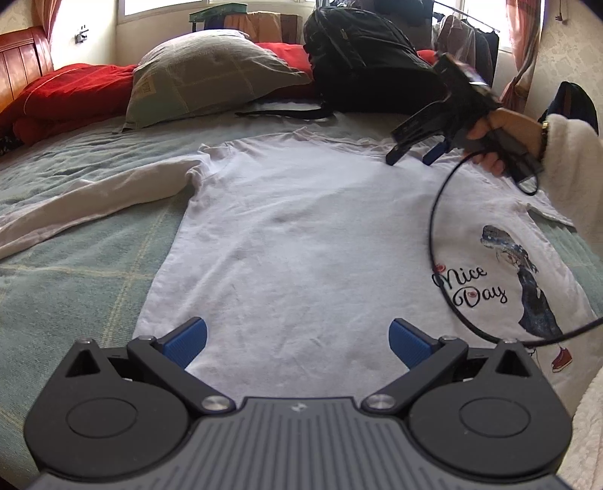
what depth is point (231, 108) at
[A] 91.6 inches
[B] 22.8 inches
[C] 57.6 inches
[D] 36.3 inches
B
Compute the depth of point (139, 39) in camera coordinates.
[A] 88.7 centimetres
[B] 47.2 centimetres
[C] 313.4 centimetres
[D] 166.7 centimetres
D
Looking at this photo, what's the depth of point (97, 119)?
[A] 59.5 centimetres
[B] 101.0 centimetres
A
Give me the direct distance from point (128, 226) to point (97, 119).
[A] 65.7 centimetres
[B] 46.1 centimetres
A
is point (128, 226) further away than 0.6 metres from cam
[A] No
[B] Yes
A
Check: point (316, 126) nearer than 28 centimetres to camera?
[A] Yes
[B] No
B
